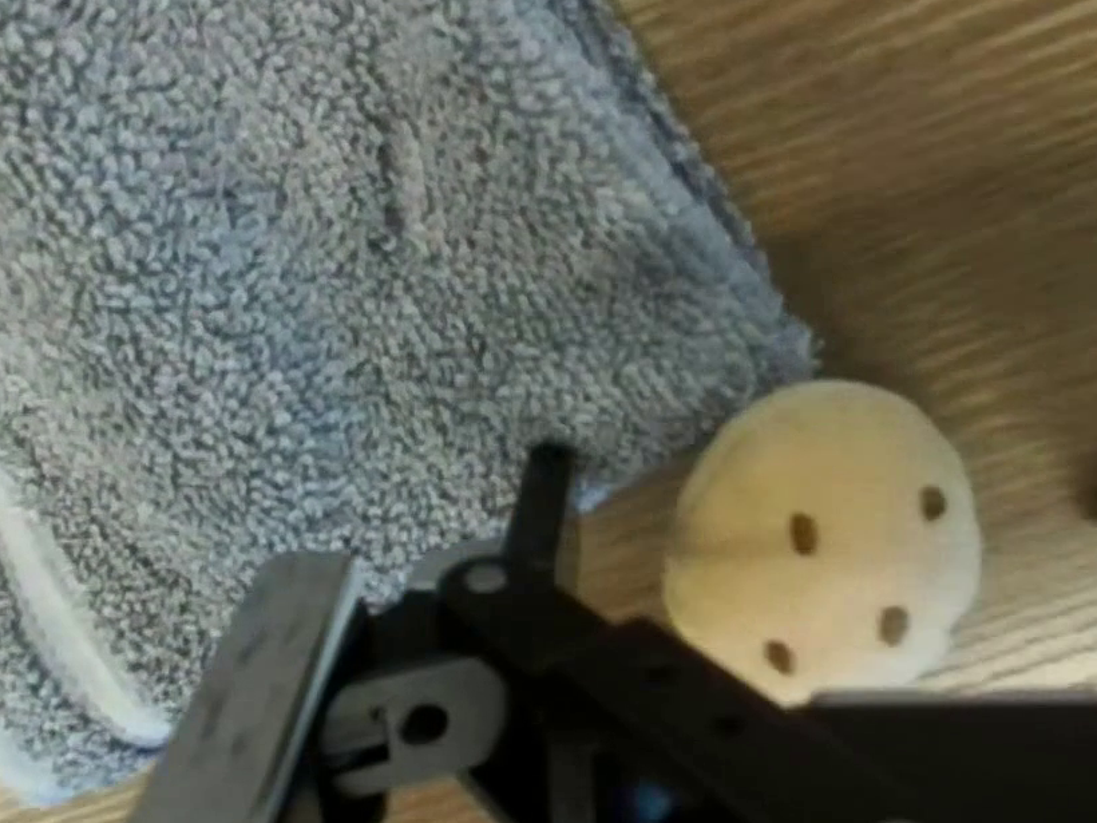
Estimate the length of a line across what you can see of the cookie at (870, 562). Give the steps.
Real span ≈ 4.9 cm
Edges: (688, 477), (971, 609)
Span in pixels = sqrt((971 - 688)^2 + (609 - 477)^2) = 312 px
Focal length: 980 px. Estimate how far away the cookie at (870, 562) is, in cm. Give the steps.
Depth = focal length * real span / span in pixels = 980 * 4.9 / 312 = 15.4 cm
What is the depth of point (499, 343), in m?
0.160
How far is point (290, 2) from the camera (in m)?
0.145
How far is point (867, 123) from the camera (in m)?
0.151
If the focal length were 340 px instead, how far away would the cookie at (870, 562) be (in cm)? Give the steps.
Depth = focal length * real span / span in pixels = 340 * 4.9 / 312 = 5.3 cm
